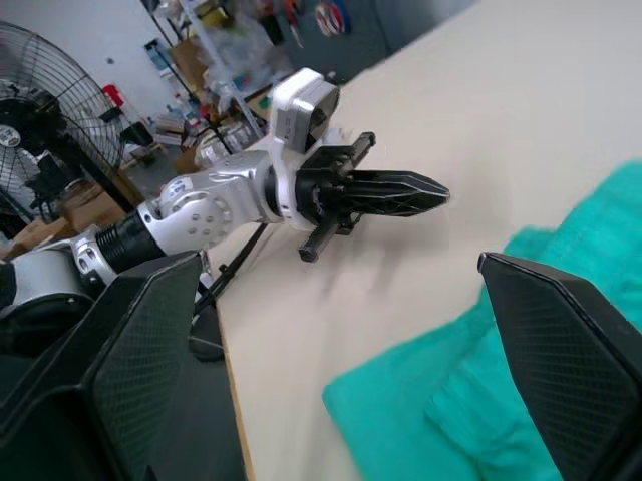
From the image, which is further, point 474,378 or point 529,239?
point 529,239

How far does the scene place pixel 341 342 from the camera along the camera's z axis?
26.3 cm

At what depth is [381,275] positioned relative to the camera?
293 mm

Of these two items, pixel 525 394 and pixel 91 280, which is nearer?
pixel 525 394

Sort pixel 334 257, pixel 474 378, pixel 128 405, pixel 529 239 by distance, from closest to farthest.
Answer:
pixel 128 405 → pixel 474 378 → pixel 529 239 → pixel 334 257

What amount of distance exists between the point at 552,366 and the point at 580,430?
11 mm

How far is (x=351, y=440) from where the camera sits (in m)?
0.189

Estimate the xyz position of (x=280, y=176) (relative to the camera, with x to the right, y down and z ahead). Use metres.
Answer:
(-0.029, -0.044, 0.286)

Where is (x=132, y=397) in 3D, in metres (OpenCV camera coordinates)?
(-0.030, 0.026, 0.063)

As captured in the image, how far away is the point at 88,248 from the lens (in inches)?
11.95

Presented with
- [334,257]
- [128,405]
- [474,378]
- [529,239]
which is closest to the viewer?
[128,405]

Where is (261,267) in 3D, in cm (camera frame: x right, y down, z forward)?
(-5.8, 2.9, 38.9)

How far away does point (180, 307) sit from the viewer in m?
0.086

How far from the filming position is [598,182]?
0.837ft

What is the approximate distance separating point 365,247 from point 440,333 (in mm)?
126

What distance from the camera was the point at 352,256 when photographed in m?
0.329

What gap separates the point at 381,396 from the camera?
0.200 metres

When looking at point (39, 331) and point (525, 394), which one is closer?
point (525, 394)

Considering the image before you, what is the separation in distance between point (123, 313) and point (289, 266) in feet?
0.993

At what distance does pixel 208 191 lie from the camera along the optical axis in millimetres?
305

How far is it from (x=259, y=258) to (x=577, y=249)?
0.932 feet

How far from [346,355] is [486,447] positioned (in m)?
0.111

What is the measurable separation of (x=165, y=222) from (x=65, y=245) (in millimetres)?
96
